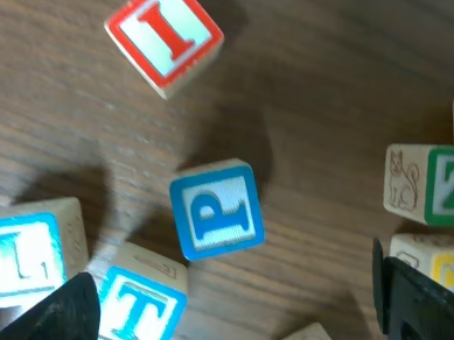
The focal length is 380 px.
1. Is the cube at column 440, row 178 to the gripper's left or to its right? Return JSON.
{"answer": "right"}
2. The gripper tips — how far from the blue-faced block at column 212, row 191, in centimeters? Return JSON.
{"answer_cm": 4}
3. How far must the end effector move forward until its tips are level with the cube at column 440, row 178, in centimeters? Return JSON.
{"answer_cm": 6}
